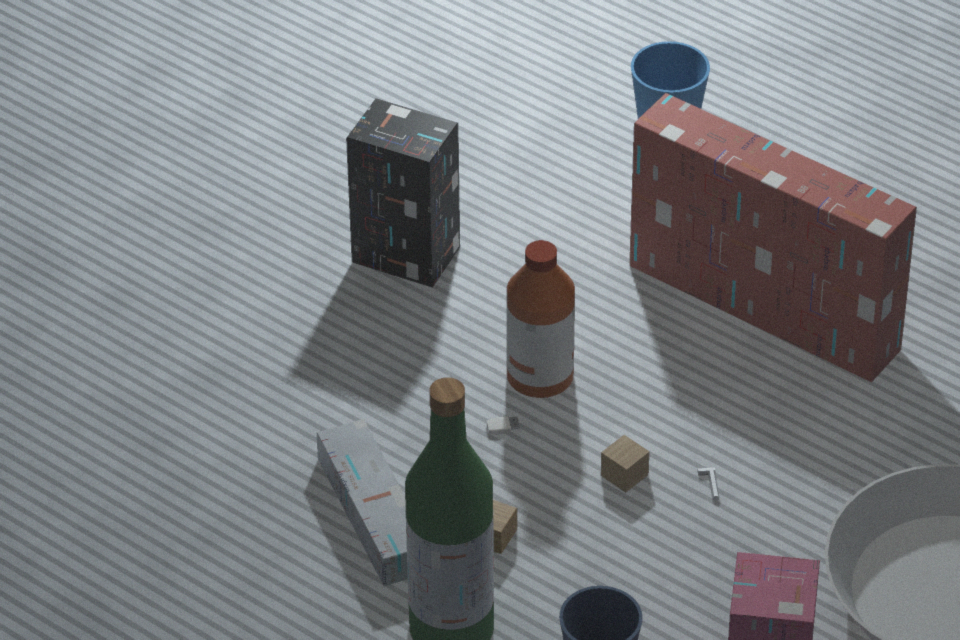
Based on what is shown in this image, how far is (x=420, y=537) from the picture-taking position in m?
2.970

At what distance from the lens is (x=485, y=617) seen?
120.17 inches

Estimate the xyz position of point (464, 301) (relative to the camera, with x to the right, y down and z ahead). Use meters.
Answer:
(-0.015, -0.018, 3.398)

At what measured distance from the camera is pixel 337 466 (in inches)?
125.47

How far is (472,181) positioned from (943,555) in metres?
0.675

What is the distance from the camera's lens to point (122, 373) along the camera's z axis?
332.9cm

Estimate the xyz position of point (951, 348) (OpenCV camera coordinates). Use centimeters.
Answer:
(45.7, 2.8, 334.6)

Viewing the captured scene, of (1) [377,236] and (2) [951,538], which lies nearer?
(2) [951,538]

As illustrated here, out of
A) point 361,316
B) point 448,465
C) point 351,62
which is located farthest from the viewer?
point 351,62

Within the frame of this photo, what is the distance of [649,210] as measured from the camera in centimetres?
336.3

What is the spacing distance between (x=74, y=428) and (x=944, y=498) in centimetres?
82.1

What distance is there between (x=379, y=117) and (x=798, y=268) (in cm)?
43.1

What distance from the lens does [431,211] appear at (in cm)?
334.2

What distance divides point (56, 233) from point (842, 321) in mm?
799

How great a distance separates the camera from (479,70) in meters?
3.652

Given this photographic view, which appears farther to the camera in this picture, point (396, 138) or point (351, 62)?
point (351, 62)

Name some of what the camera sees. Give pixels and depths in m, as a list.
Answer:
- bottle [449,528]: 2.949 m
- box [404,192]: 3.339 m

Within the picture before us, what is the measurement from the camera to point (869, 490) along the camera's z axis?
10.345ft
